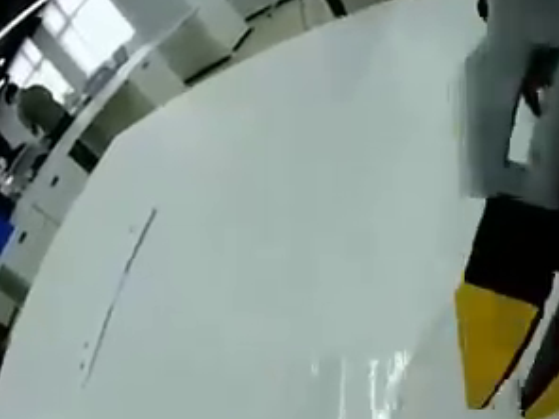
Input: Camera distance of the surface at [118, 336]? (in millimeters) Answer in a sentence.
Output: The camera sees the surface at [118, 336] at a depth of 484 mm.
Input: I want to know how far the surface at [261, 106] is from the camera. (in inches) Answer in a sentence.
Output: The surface at [261, 106] is at a depth of 25.8 in.
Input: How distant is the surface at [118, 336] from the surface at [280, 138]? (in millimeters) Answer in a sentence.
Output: The surface at [280, 138] and the surface at [118, 336] are 338 mm apart.
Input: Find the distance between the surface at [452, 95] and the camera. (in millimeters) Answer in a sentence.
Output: Seen from the camera, the surface at [452, 95] lies at a depth of 385 mm.
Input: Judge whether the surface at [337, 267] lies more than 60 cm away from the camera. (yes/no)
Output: no
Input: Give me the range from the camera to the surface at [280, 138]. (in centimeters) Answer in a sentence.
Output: The distance from the camera to the surface at [280, 138] is 53.4 cm.
